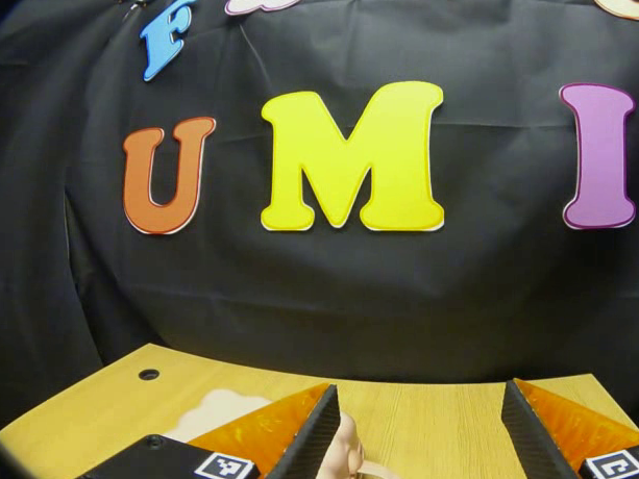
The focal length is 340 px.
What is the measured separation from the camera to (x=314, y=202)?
1.817 feet

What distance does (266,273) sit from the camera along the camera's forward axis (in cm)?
60.0

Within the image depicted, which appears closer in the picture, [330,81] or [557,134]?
[557,134]

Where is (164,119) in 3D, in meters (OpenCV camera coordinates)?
(-0.393, -0.308, 0.677)

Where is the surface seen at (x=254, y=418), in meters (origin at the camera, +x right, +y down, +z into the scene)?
(-0.031, 0.075, 0.109)

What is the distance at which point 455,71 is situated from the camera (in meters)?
0.455

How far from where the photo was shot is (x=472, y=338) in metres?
0.496

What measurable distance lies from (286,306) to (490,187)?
42.3cm

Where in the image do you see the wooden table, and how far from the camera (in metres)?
[452,449], 0.353 metres

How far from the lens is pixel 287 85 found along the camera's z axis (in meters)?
0.560

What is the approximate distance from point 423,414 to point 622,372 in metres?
0.432

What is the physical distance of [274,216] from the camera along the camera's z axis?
58.0 centimetres

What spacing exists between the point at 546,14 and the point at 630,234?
1.695ft

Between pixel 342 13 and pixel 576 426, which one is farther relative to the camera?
pixel 342 13

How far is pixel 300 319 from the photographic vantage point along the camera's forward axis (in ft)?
1.943

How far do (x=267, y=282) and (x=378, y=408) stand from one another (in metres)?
0.317

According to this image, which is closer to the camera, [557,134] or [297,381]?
[557,134]

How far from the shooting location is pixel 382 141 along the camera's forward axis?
0.504 m
